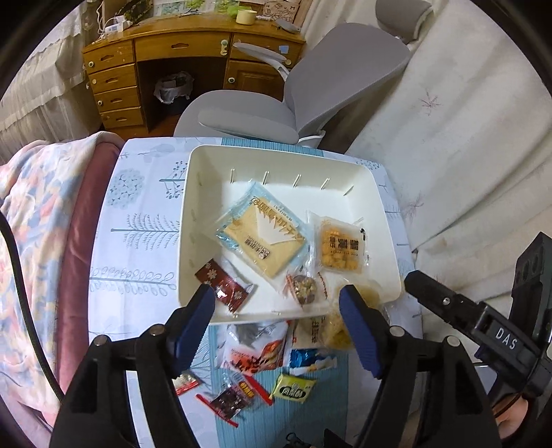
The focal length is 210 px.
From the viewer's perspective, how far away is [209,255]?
1.031 ft

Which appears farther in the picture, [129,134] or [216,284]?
[129,134]

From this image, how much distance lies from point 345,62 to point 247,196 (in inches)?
18.96

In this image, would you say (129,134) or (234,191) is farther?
(129,134)

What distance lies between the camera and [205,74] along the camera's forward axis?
110.7 centimetres

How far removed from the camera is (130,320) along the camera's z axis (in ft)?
0.81

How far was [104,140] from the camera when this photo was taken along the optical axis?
45.6cm

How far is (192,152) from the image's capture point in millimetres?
274

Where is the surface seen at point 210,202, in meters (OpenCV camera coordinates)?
(-0.110, -0.053, 0.347)

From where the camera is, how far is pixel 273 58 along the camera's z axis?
2.155ft

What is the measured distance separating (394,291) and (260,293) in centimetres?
21.2

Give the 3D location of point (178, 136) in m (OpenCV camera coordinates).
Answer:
(-0.327, -0.331, 0.615)

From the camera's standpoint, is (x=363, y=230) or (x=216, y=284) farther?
(x=363, y=230)

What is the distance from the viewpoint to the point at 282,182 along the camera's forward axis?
389mm

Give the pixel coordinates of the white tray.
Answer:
(193, 220)

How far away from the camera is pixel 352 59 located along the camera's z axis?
398 millimetres

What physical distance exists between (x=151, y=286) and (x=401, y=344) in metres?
0.32

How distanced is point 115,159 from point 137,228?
1.428ft
